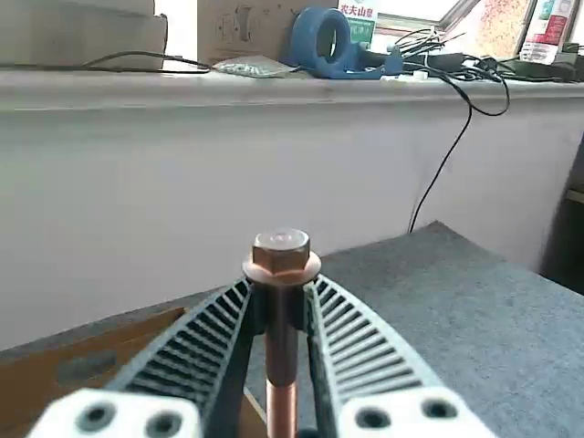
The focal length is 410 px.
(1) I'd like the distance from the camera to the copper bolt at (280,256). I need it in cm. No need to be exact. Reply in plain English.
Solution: The copper bolt at (280,256) sits 11 cm from the camera.
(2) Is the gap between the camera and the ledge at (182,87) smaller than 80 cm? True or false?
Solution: true
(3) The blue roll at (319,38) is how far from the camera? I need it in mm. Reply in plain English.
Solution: From the lens, the blue roll at (319,38) is about 500 mm away.
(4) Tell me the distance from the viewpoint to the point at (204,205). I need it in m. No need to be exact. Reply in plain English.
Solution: Looking through the camera, the point at (204,205) is about 0.48 m away.
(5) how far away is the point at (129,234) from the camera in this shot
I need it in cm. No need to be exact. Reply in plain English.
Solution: In this image, the depth of the point at (129,234) is roughly 44 cm.
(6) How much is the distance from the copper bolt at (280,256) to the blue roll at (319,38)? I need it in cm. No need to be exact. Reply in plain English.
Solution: The distance separating the copper bolt at (280,256) and the blue roll at (319,38) is roughly 46 cm.
